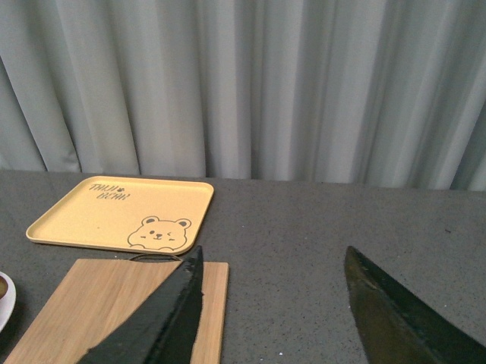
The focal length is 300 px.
the plate at (7,301) sideways correction = left 12.4 inches
the plate at (7,301) up/down offset (gripper frame) = down 10.0 inches
the plate at (7,301) camera range = 15.3 inches
